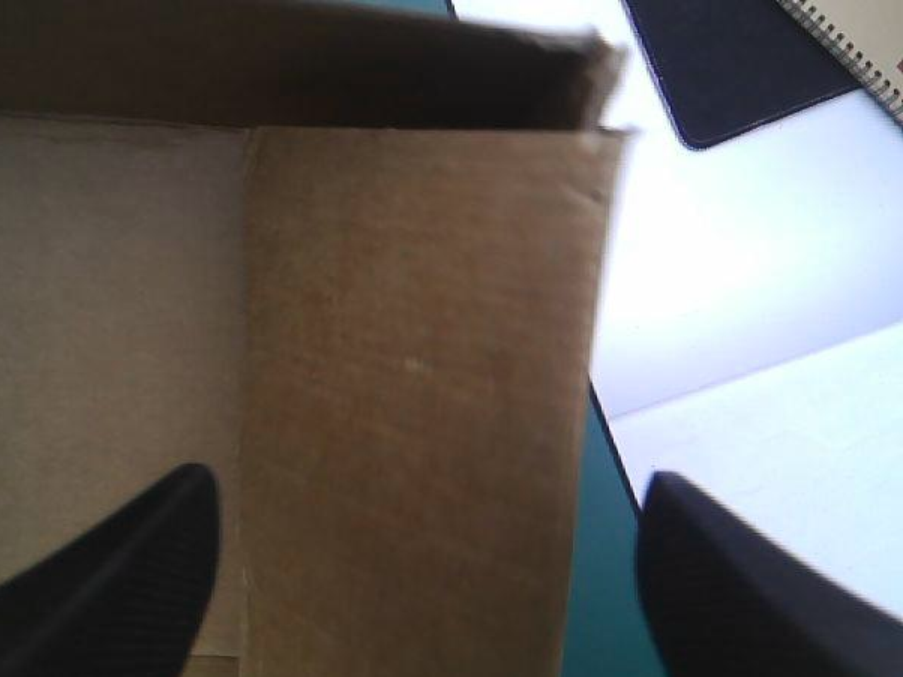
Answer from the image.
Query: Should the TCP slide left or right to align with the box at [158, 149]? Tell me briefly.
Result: From what I can see, left.
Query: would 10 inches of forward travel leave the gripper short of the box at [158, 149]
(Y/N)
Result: N.
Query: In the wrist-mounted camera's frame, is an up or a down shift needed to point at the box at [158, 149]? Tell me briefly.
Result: Up, in the image.
